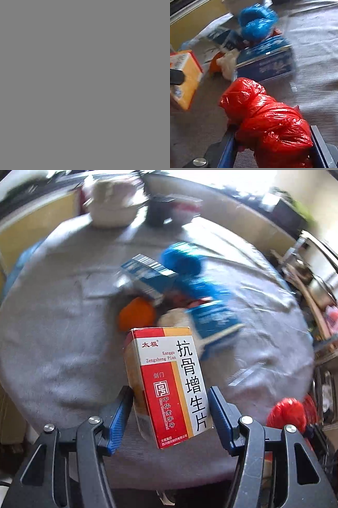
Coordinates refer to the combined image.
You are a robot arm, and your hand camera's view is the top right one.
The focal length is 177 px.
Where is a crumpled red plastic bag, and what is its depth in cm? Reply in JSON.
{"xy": [274, 132], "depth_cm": 9.6}
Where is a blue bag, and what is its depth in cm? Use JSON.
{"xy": [258, 21], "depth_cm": 28.3}
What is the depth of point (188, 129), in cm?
24.8
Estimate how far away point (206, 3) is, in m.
0.78
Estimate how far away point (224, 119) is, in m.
0.24
